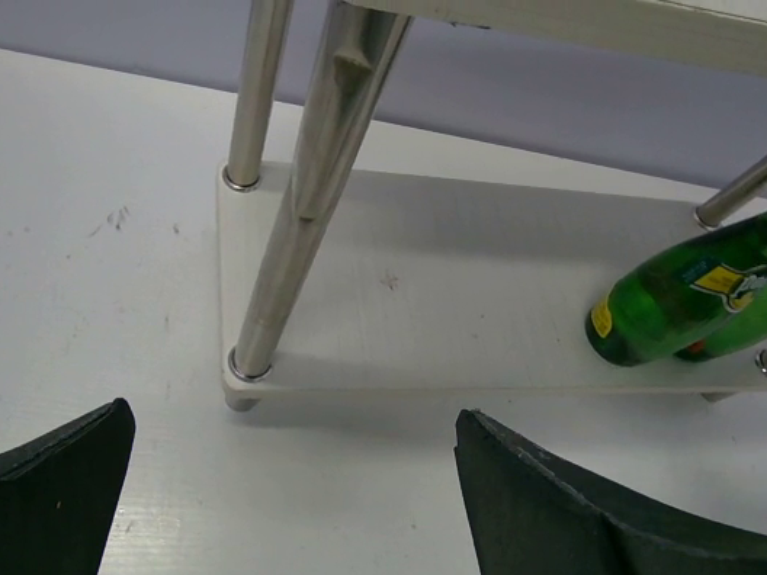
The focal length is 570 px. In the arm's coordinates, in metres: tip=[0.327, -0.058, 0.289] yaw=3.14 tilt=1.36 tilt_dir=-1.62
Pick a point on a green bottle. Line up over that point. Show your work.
Green bottle: at (692, 286)
Going straight down, the gripper lands at: (209, 555)
Error right in the picture ≈ 0.283 m
Error up in the picture ≈ 0.157 m
Picture right, in the arm's axes = (cos(yaw), sin(yaw)) = (cos(3.14), sin(3.14)) = (-1.000, 0.002)
Picture up, in the arm's axes = (-sin(yaw), cos(yaw)) = (-0.002, -1.000)
Move = error right × picture right + error up × picture up = 0.283 × (-1.000, 0.002) + 0.157 × (-0.002, -1.000) = (-0.283, -0.156) m
New position = tip + move = (0.327, -0.058) + (-0.283, -0.156) = (0.044, -0.214) m
Distance to move = √((-0.283)² + (-0.156)²) = 0.323 m
Lined up already (within 0.02 m)? 0.323 ≥ 0.02, so no
